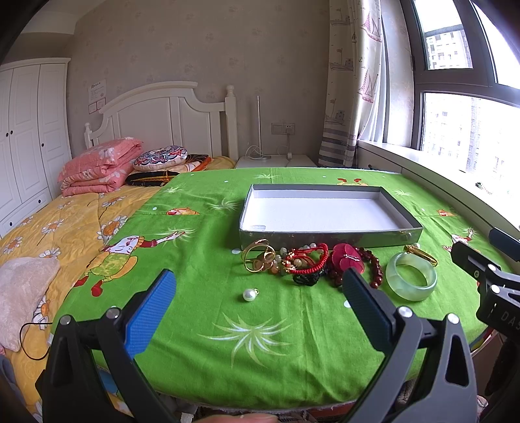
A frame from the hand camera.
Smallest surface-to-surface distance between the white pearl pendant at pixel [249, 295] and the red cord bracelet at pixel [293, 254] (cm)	4.3cm
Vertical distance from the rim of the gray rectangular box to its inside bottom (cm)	2.9cm
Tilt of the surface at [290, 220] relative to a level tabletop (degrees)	2°
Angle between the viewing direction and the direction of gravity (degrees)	62°
